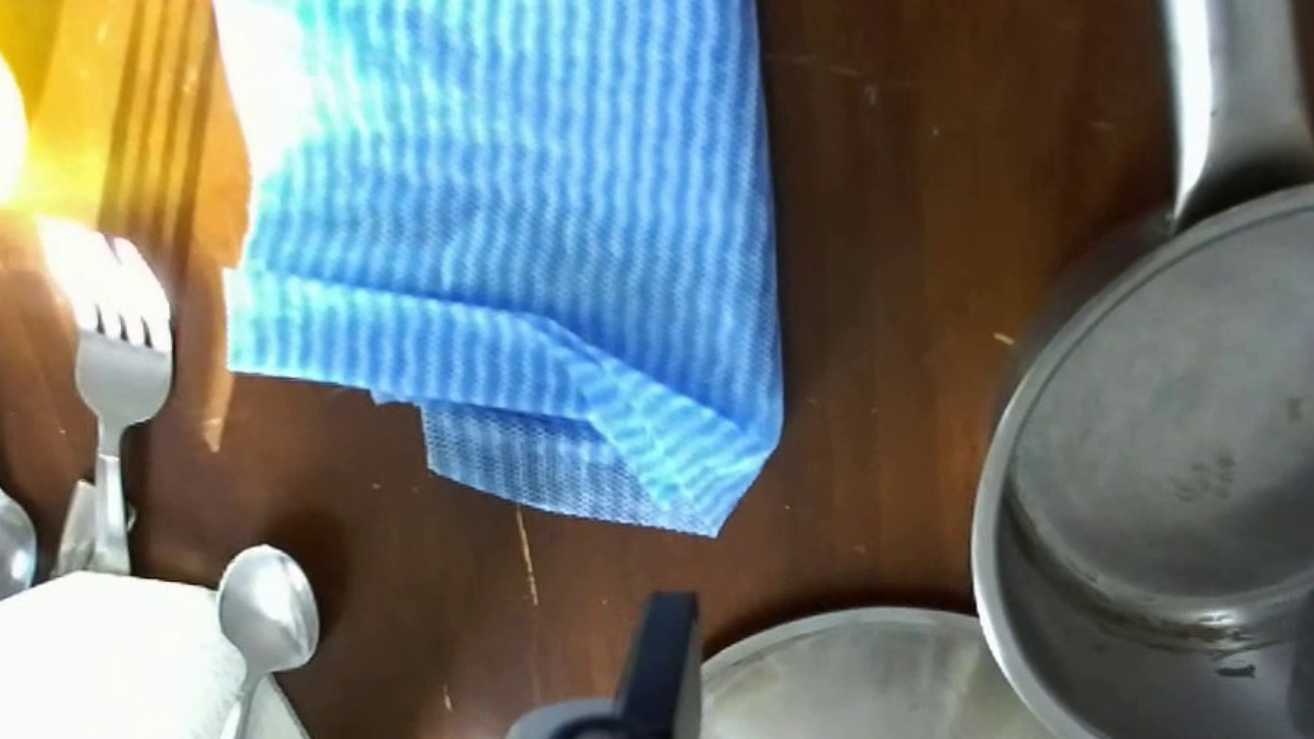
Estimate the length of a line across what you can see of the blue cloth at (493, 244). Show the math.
Real size ≈ 14.2 cm
Opposite edges: (248, 244), (775, 244)
Size in pixels = 775 - 248 = 527 px
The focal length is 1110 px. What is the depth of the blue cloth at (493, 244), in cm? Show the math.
Depth = focal length · real size / size in pixels = 1110 · 14.2 / 527 = 29.9 cm
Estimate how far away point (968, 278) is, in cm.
30.7
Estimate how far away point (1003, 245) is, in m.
0.303
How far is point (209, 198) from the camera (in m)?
0.309
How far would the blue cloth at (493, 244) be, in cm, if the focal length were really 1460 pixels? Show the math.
Depth = focal length · real size / size in pixels = 1460 · 14.2 / 527 = 39.3 cm
